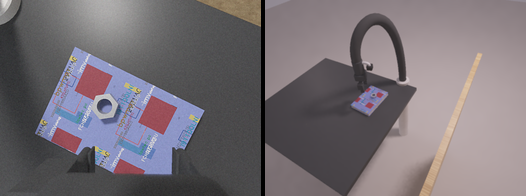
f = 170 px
the nut at (98, 109) z distance from camera: 9.4 inches.
camera-to-point at (135, 155) distance: 9.9 inches.
the book at (132, 123) distance from viewpoint: 9.9 inches.
the point at (20, 15) camera depth: 10.7 inches.
direct distance the book at (132, 123)–the point at (246, 80): 7.2 inches.
the point at (125, 52) range from camera: 10.6 inches.
